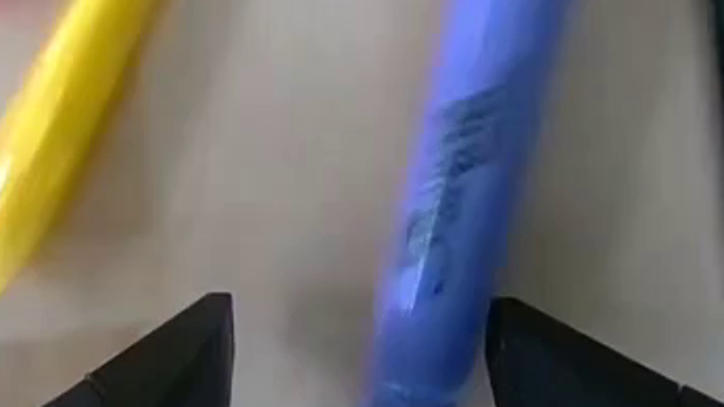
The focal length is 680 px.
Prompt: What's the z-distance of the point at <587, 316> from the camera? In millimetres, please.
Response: 113 mm

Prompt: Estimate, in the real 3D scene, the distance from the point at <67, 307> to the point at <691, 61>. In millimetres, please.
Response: 109 mm

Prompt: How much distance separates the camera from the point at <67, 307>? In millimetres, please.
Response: 110 mm

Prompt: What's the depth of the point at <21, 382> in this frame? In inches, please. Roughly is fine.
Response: 4 in

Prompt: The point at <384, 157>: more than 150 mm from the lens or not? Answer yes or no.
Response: no

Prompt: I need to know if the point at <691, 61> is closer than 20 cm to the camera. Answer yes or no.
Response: yes

